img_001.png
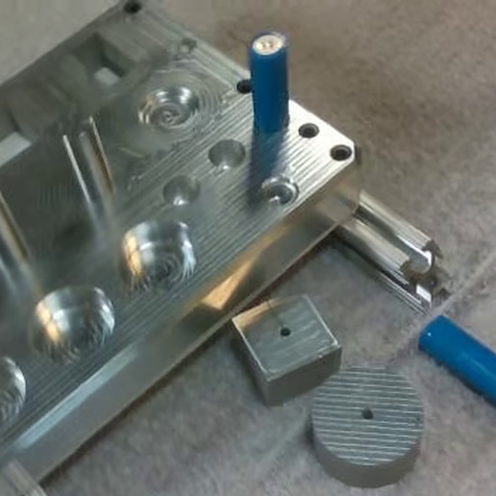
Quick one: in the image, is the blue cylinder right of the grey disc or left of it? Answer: right
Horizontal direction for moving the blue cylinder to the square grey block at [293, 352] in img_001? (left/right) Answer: left
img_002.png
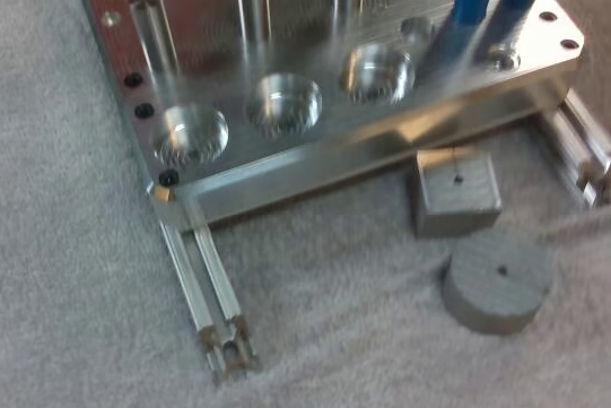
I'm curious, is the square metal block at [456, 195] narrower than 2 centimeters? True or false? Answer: false
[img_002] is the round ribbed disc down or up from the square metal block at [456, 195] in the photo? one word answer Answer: down
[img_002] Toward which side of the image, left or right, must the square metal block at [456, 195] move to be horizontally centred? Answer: left
